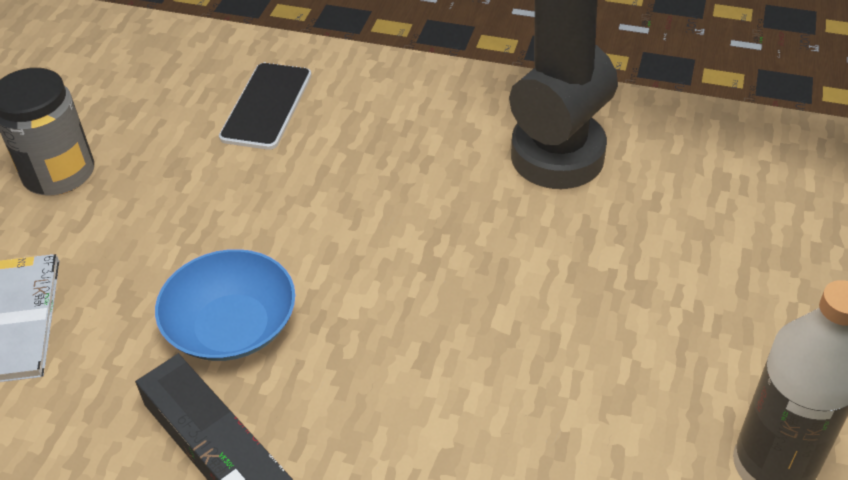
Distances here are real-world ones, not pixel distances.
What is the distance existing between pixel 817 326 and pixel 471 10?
1973 mm

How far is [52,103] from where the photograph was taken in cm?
103.8

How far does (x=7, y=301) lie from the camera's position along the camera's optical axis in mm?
998

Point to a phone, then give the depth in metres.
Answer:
(265,106), 1.194 metres

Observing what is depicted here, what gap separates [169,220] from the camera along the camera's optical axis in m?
1.08

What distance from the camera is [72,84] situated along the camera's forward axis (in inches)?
48.97

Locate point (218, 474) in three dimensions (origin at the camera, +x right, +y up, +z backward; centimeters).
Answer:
(-16.6, -19.0, -83.2)

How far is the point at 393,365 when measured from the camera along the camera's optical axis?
37.39 inches

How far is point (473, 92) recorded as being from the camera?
1215 mm

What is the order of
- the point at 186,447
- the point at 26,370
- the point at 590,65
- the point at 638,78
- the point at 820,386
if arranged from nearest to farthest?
the point at 820,386, the point at 186,447, the point at 26,370, the point at 590,65, the point at 638,78

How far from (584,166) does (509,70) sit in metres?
0.22

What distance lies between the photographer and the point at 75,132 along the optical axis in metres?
1.08

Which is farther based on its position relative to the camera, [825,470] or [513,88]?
[513,88]

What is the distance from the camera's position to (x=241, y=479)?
0.83 metres

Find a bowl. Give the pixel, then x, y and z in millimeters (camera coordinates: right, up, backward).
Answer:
(225, 304), at (-193, -63, -999)

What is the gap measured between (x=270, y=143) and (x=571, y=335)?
410mm

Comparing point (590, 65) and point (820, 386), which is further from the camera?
point (590, 65)

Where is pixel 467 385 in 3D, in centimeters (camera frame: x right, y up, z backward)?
(3.9, -13.2, -93.2)

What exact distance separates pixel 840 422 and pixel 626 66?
174.1 cm
